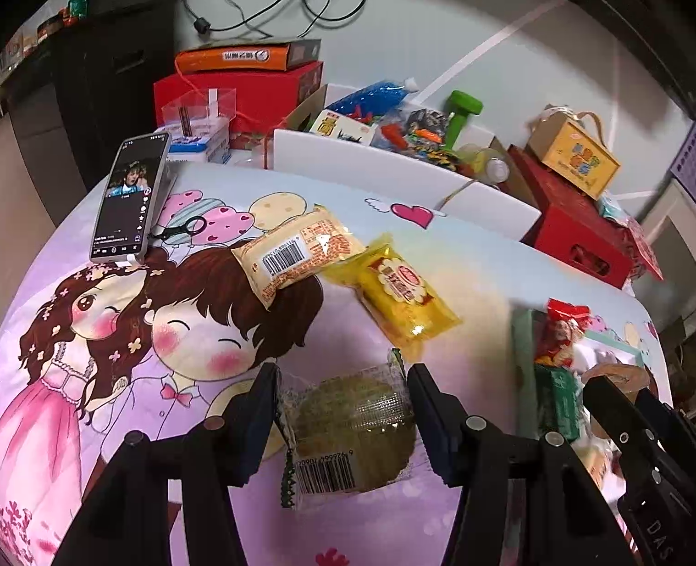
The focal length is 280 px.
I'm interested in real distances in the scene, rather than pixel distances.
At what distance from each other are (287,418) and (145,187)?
11.09 inches

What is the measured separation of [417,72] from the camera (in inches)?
18.78

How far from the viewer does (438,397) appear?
3.50 inches

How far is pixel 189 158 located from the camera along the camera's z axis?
0.359 m

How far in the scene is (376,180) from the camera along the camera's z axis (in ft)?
1.208

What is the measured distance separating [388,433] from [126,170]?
35.6 cm

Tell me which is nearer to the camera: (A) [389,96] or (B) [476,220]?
(B) [476,220]

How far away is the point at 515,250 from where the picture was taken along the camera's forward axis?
1.125 feet

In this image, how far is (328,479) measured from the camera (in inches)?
3.60

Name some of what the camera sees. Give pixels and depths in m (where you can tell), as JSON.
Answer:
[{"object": "phone", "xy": [129, 197], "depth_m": 0.226}, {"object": "yellow bread pack", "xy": [404, 299], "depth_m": 0.202}, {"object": "clear-wrapped green round cake", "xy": [350, 433]}, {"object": "cream barcoded pack", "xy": [297, 251], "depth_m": 0.223}]

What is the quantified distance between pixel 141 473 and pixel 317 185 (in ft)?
1.080

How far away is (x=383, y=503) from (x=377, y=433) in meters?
0.105

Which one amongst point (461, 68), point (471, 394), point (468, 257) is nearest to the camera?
point (471, 394)

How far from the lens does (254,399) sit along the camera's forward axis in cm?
8.9

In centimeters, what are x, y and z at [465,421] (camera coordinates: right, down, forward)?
(3.7, 4.3, 7.5)

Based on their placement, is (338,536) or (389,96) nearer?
(338,536)

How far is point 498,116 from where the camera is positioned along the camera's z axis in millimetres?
503

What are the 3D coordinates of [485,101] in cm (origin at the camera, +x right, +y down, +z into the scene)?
(31.1, -41.4, 48.6)
